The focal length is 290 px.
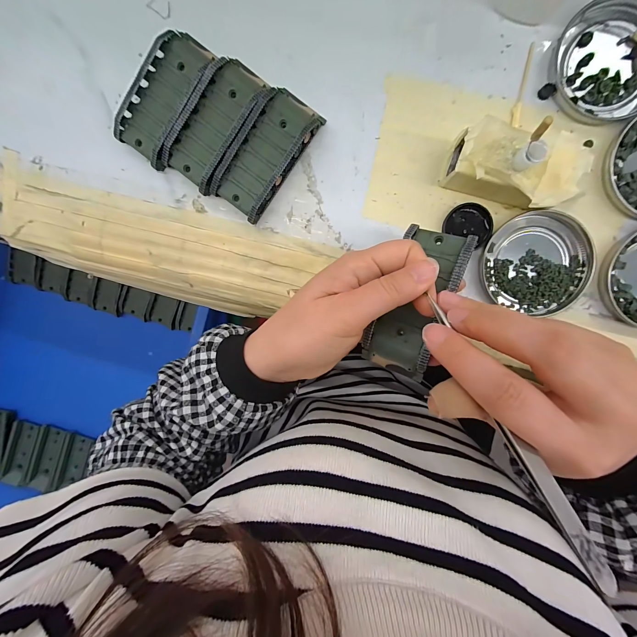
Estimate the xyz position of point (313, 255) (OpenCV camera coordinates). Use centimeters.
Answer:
(-0.4, -5.3, 24.1)

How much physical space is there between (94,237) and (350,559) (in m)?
0.30

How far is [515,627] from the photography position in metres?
0.13

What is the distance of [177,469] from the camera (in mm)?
245

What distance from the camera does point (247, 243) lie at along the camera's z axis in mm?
239

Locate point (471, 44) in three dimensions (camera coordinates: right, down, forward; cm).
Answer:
(11.3, -20.3, 21.1)

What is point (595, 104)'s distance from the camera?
8.20 inches

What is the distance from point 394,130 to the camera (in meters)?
0.22

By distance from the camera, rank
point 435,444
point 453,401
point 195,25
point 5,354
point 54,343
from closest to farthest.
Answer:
point 453,401
point 435,444
point 195,25
point 5,354
point 54,343

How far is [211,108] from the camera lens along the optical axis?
22.0 cm

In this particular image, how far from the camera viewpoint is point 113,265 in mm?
253

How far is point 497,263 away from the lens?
0.23 m

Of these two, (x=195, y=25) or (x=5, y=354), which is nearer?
(x=195, y=25)

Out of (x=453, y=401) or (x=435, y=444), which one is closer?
(x=453, y=401)

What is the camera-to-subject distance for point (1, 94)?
245mm

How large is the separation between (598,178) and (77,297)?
62.7 cm

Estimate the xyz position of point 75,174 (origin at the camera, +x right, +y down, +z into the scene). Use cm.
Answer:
(-21.2, -12.6, 25.0)

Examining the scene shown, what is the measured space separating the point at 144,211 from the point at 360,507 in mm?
277

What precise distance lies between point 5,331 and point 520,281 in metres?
0.70

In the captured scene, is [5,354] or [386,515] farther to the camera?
[5,354]

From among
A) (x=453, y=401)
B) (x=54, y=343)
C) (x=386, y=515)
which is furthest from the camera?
(x=54, y=343)

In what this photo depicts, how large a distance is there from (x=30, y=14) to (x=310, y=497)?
0.43 m

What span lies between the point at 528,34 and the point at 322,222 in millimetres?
197
